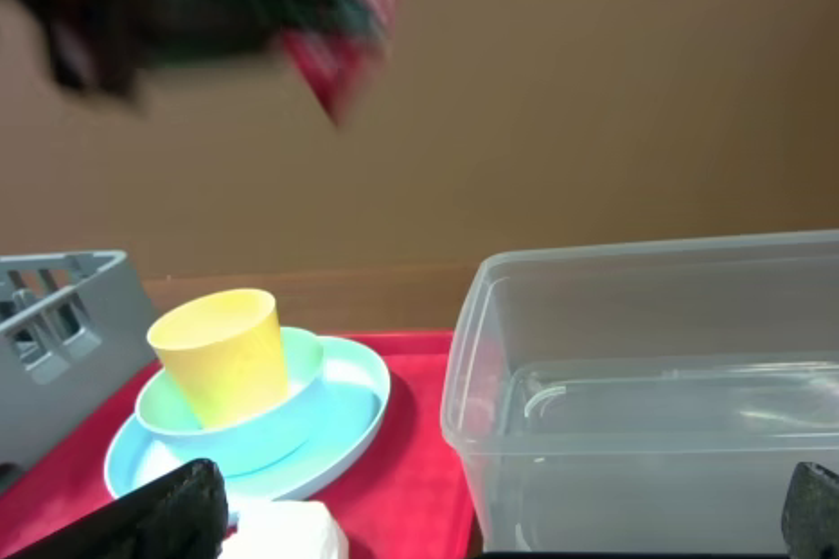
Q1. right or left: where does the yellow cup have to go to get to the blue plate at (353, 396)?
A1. Right

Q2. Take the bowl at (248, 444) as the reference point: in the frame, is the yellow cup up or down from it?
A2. Up

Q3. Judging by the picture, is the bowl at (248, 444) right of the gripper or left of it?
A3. Left

